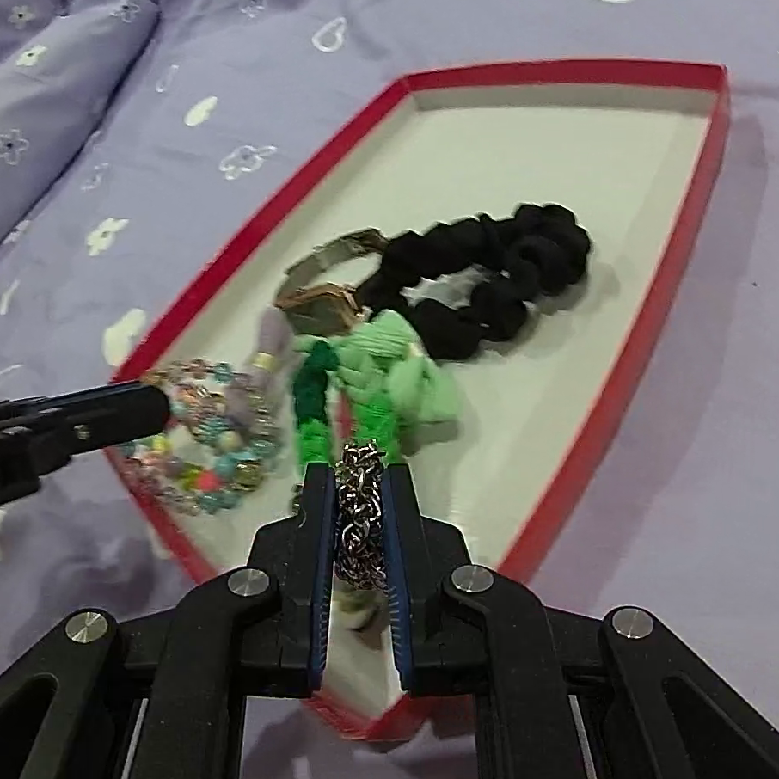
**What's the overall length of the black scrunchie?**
~81 mm

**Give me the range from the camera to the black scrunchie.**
~174 mm

